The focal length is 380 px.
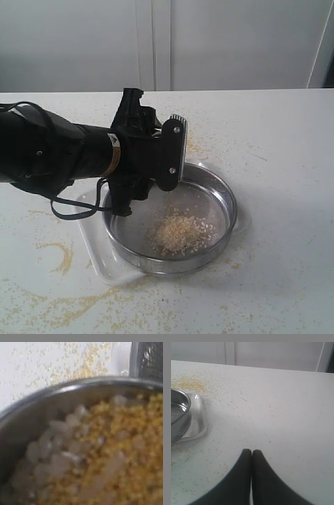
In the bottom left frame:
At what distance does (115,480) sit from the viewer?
83 millimetres

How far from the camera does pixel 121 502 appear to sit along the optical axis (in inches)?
3.18

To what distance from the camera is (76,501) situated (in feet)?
0.272

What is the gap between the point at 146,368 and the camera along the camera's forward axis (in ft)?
0.714

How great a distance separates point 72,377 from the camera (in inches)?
14.03

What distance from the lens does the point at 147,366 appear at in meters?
0.217

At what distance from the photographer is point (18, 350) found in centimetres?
43.7

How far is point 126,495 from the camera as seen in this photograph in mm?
81

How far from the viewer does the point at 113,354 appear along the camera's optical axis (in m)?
0.291

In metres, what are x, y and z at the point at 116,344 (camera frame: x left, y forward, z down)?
(-0.026, 0.286, -0.059)
